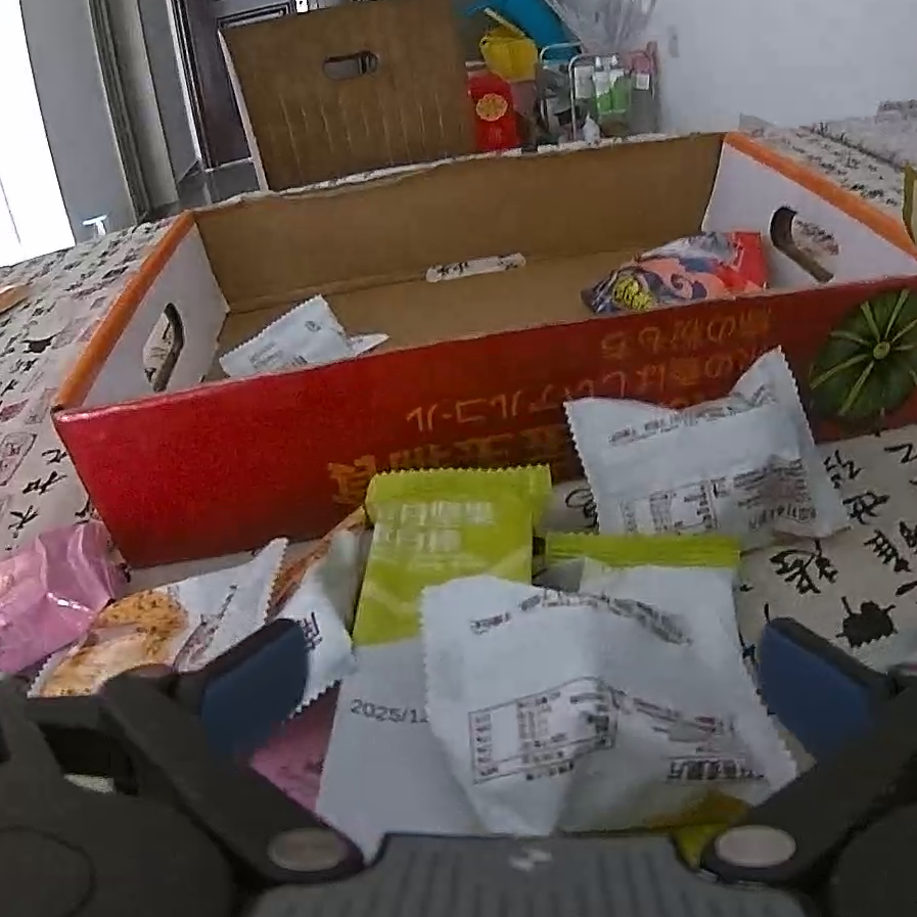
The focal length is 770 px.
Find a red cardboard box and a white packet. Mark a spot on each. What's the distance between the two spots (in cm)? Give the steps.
Red cardboard box: pixel (193, 463), depth ≈ 23.1 cm
White packet: pixel (739, 463), depth ≈ 23.2 cm
Difference across the image ≈ 17.4 cm
Depth difference = 23.2 - 23.1 = 0.1 cm
Straight-line distance = √(difference across the image² + depth difference²) = √(17.4² + 0.1²) = 17.4 cm
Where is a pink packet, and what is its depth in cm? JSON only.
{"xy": [17, 611], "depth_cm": 19.5}
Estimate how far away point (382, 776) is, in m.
0.132
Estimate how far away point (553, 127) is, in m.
2.222
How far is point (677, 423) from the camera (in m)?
0.235
